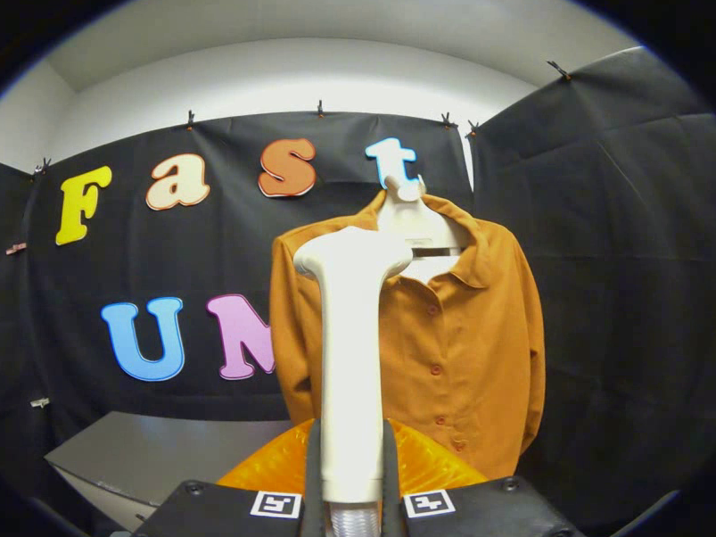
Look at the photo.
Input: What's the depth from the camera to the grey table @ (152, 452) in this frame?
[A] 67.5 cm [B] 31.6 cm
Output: B
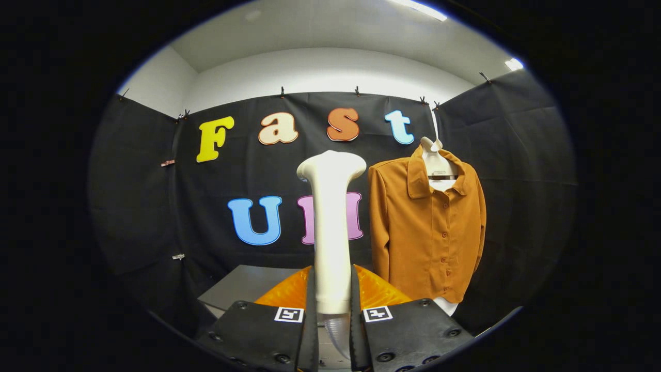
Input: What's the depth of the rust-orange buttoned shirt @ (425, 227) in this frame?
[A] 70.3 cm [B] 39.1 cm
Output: B
